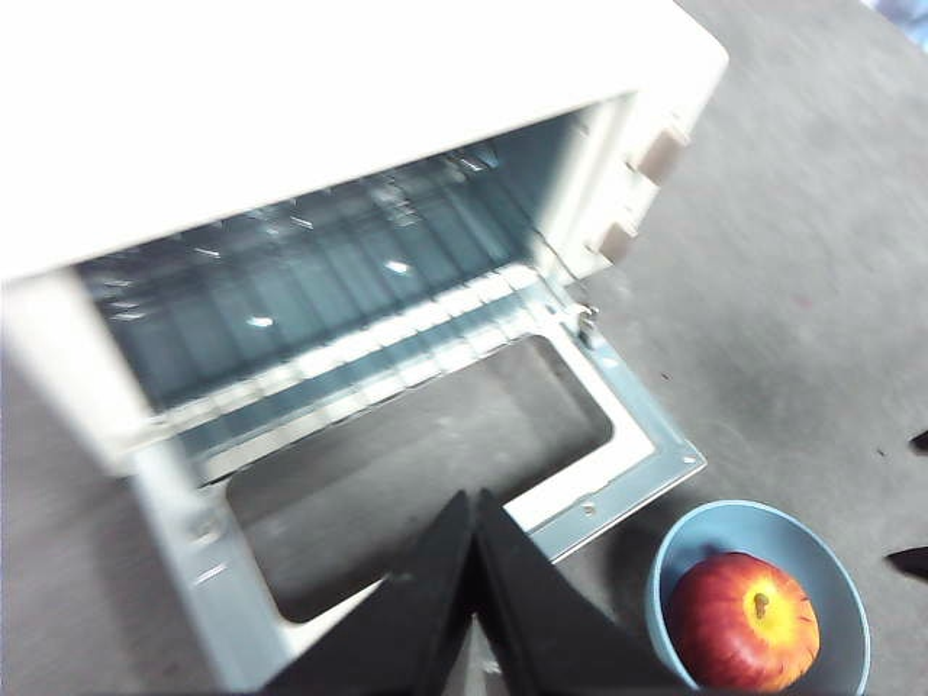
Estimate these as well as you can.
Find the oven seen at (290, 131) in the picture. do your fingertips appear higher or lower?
In the picture, the fingertips appear lower than the oven seen at (290, 131).
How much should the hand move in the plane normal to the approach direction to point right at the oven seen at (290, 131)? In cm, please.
Move the gripper 7.4 cm left and 6.0 cm up.
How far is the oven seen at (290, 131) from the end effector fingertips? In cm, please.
19.6 cm away.
